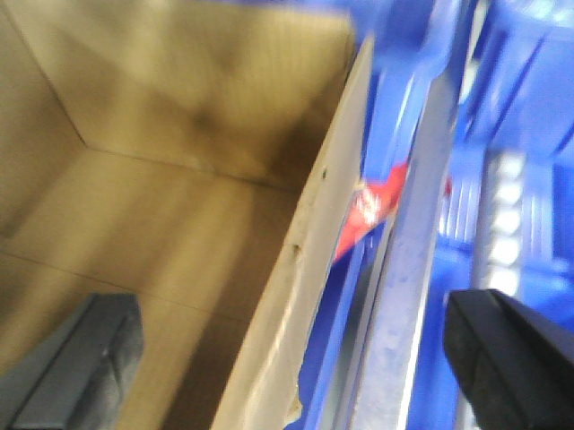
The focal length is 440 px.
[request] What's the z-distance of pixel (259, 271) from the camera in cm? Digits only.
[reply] 38.8
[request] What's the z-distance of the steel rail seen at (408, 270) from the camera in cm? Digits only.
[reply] 37.4
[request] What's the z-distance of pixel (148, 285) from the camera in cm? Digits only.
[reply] 38.5
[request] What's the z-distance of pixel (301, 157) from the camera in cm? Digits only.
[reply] 41.0
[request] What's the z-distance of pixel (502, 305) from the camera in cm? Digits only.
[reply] 9.8
